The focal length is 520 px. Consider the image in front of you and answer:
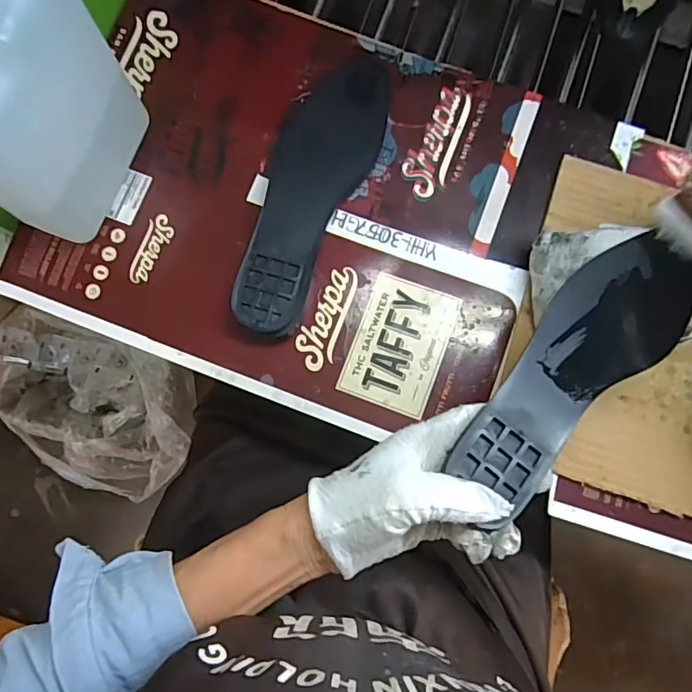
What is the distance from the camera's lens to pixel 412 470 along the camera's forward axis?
0.952 feet

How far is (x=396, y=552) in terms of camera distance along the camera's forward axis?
1.054 feet

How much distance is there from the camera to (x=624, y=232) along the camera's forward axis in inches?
14.59

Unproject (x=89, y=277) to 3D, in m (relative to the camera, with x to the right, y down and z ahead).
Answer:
(-0.213, -0.057, 0.432)

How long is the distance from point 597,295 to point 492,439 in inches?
4.83

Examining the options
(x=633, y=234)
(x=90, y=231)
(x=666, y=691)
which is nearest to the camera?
(x=633, y=234)

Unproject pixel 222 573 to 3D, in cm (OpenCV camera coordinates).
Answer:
(-7.1, 13.0, 29.8)

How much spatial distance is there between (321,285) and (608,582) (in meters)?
1.108

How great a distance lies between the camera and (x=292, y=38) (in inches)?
18.17

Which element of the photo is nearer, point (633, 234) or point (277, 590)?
point (277, 590)

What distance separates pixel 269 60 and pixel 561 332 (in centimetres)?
34.1

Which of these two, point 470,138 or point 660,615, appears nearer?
point 470,138

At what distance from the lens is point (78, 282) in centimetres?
43.2

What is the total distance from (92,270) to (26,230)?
2.61 inches

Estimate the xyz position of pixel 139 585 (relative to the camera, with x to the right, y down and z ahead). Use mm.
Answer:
(-119, 138, 300)

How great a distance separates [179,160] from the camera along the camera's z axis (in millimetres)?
447

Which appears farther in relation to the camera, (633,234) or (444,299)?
(444,299)

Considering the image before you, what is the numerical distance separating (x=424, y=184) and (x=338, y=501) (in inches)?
11.20

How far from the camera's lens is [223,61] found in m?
0.461

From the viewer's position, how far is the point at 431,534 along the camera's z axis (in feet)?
1.067

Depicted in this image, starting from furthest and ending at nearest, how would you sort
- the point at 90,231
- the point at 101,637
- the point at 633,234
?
the point at 90,231 > the point at 633,234 > the point at 101,637

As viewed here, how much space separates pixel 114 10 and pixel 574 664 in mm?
1402

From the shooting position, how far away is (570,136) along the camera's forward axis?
1.479ft
